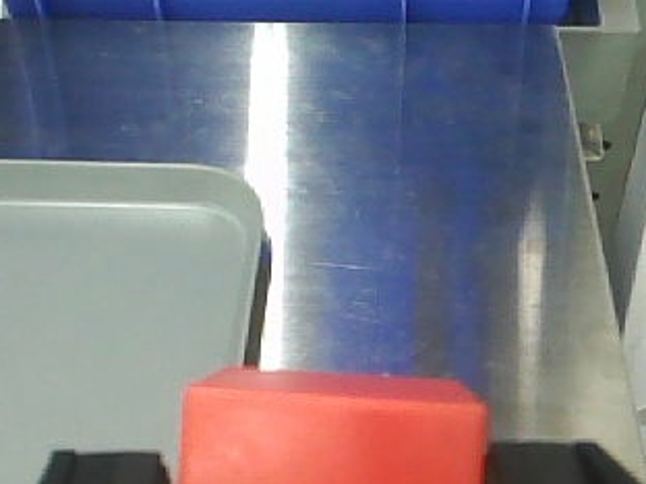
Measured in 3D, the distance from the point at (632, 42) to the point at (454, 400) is 50cm.
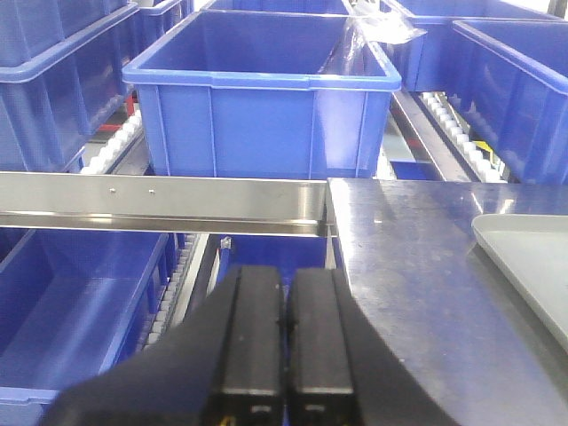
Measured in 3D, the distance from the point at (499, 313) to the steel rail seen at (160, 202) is 46cm.
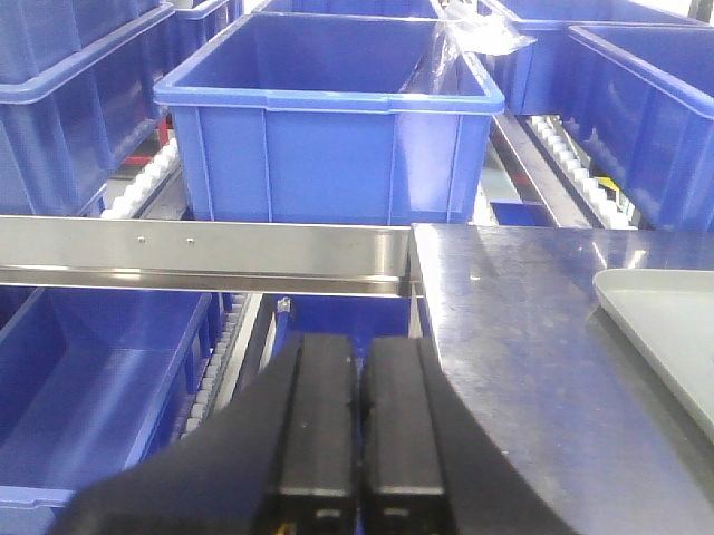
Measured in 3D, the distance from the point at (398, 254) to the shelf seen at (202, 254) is 23cm.
